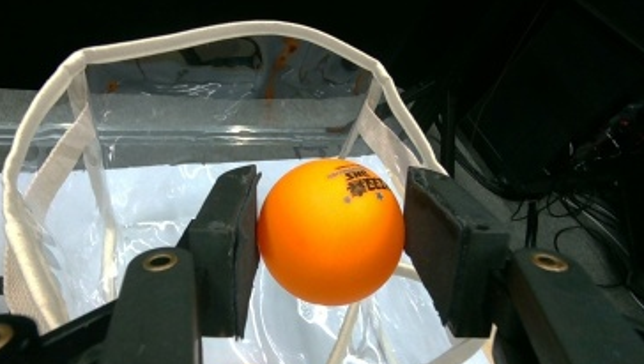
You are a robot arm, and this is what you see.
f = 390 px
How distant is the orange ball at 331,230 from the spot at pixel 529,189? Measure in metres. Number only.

1.651

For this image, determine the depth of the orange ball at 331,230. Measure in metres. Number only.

0.077

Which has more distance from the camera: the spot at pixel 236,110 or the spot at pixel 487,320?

spot at pixel 236,110

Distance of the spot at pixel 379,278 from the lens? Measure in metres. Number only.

0.085

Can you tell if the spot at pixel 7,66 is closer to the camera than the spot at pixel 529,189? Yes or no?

yes

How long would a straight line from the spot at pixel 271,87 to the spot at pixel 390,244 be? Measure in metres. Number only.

0.279

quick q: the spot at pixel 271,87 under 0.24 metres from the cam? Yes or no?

no

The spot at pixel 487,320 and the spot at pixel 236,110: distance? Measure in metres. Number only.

0.308

